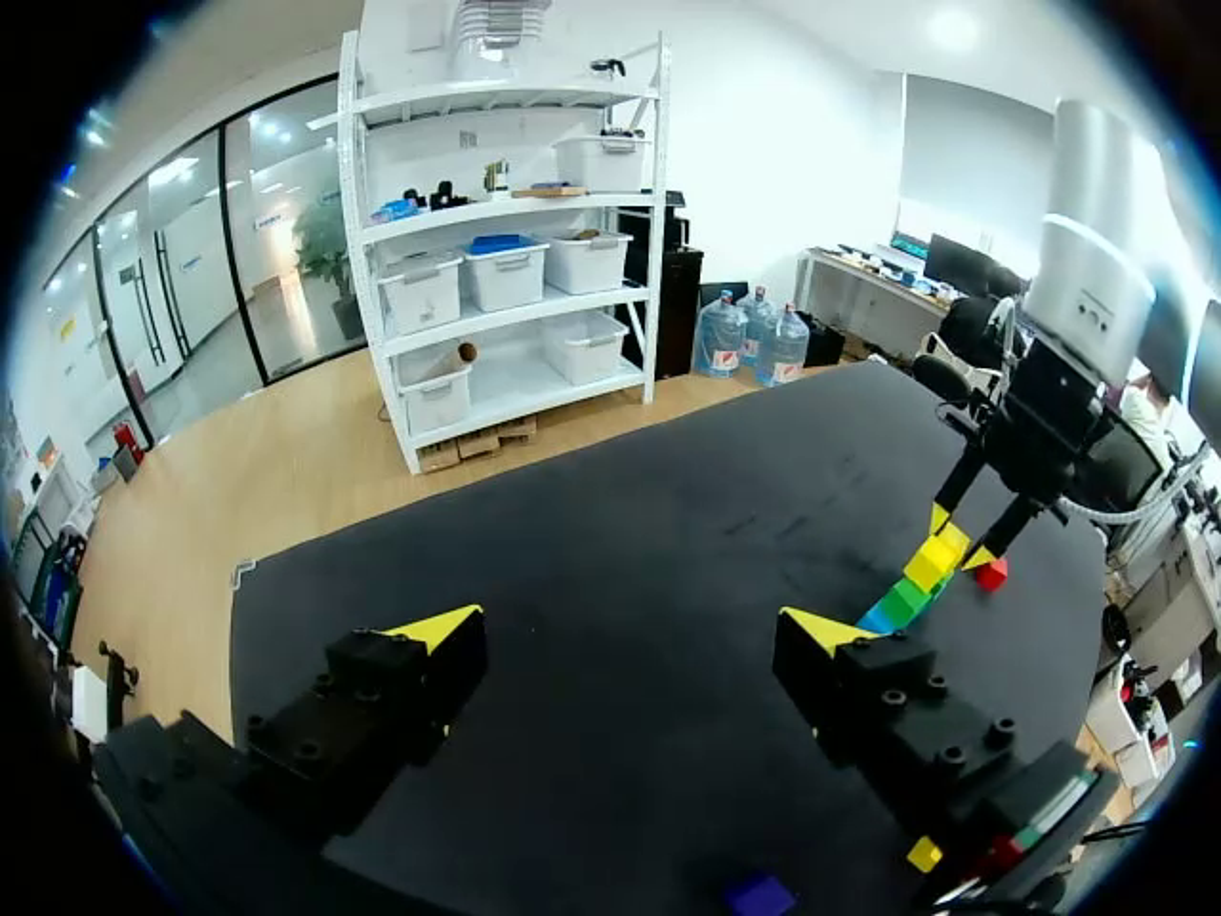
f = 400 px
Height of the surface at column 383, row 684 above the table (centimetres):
21
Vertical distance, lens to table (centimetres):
29
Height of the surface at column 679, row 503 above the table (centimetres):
0
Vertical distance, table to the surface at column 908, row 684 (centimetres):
22
